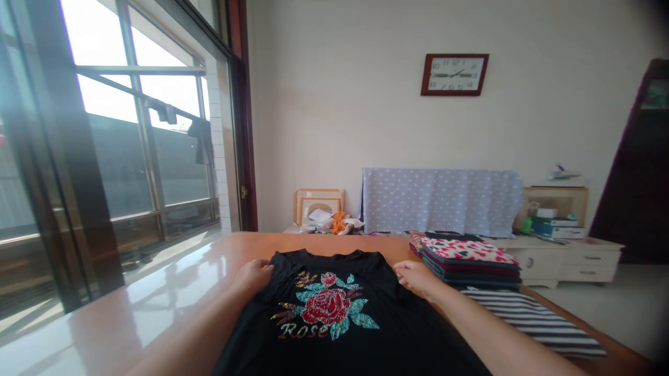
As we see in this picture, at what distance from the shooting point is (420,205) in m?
1.460

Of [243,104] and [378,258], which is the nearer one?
[378,258]

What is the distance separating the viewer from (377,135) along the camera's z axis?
5.492 ft

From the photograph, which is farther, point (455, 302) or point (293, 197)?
point (293, 197)

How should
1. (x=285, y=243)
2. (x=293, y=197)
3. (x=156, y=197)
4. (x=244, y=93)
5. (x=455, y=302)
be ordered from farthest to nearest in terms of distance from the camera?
(x=156, y=197) → (x=293, y=197) → (x=244, y=93) → (x=285, y=243) → (x=455, y=302)

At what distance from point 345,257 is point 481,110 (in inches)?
85.84

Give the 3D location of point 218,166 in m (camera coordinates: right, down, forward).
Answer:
(-0.995, -0.296, 1.410)

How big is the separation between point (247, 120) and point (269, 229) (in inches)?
50.69

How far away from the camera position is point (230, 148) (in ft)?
4.205

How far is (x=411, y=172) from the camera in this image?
1.399 m

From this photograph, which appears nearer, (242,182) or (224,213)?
(242,182)

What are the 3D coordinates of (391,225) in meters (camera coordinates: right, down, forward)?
(0.497, 0.382, 1.486)

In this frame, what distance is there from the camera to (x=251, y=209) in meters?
1.495

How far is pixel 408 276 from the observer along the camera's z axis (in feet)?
1.329

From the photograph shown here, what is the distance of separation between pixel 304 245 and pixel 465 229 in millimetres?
1518

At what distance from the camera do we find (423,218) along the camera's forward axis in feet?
4.872

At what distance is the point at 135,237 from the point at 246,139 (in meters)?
1.660

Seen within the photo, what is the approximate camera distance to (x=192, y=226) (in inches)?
62.47

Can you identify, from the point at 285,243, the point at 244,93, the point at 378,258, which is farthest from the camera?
the point at 244,93

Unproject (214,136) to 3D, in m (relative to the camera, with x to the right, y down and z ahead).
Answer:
(-0.995, -0.614, 1.368)

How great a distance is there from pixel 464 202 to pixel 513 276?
3.973 ft

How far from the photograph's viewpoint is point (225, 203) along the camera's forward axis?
1.479m

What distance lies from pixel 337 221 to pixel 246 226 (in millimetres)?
841
